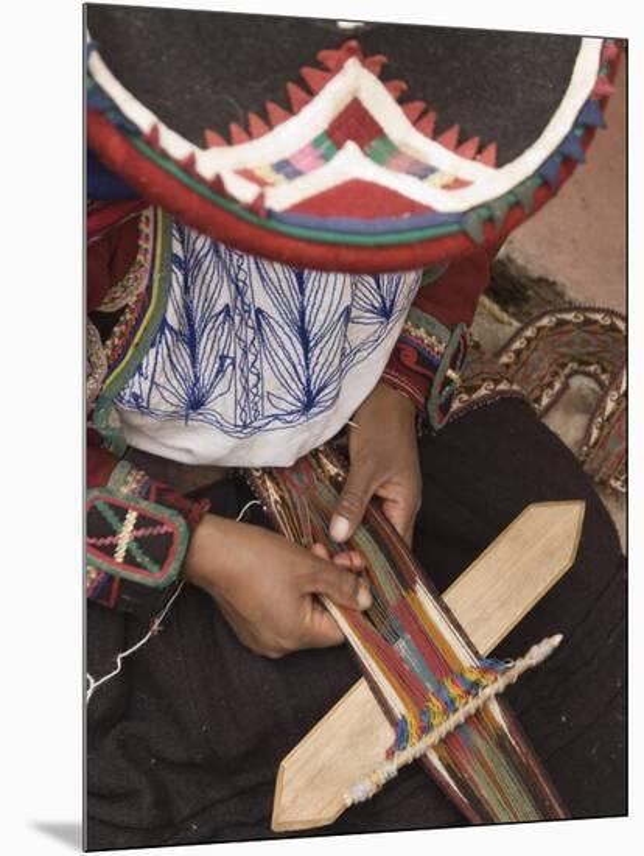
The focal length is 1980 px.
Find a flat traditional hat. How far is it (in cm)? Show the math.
Location: (339, 131)
Opposite edges: (87, 117), (587, 140)
Apparent span = sqrt((587 - 87)^2 + (140 - 117)^2) = 501 px
Actual span: about 32.7 cm
Depth = focal length * actual span / apparent span = 1980 * 32.7 / 501 = 129.2 cm
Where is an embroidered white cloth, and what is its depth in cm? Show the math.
Location: (259, 355)
Opposite edges: (119, 411), (417, 287)
Apparent span = sqrt((417 - 119)^2 + (411 - 287)^2) = 323 px
Actual span: about 25.2 cm
Depth = focal length * actual span / apparent span = 1980 * 25.2 / 323 = 154.5 cm
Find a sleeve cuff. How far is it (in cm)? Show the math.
Location: (137, 539)
Opposite edges: (125, 609), (147, 477)
Apparent span = sqrt((147 - 125)^2 + (609 - 477)^2) = 134 px
Actual span: about 10.3 cm
Depth = focal length * actual span / apparent span = 1980 * 10.3 / 134 = 152.2 cm
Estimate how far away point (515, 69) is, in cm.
133.1
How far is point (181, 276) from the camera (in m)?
1.462
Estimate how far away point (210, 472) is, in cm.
162.2
